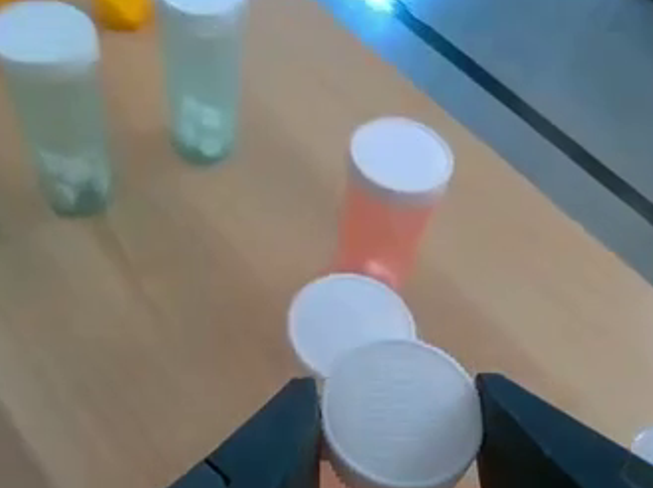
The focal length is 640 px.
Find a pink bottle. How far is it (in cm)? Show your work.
Position in the image: (401, 155)
Opposite edges: (347, 187), (431, 212)
Span in the image = √((431 − 347)² + (212 − 187)²) = 88 px
Physical span ≈ 2.2 cm
Depth = focal length × physical span ÷ span in the image = 640 × 2.2 ÷ 88 = 16.0 cm
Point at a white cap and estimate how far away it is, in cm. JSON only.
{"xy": [401, 427], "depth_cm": 10.0}
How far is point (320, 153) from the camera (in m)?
0.243
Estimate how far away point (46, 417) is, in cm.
17.2
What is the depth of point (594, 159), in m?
1.847
